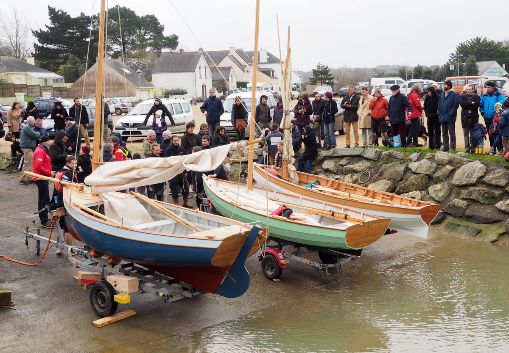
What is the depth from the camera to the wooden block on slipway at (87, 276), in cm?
790.2
